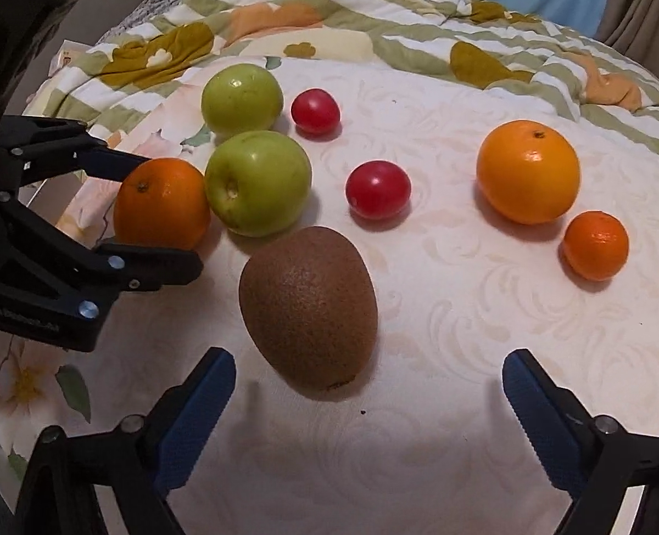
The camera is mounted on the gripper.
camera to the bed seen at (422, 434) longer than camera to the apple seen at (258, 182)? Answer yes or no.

no

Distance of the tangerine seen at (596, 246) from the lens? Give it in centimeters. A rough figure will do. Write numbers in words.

twelve centimetres

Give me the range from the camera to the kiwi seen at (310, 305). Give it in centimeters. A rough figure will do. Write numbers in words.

eleven centimetres

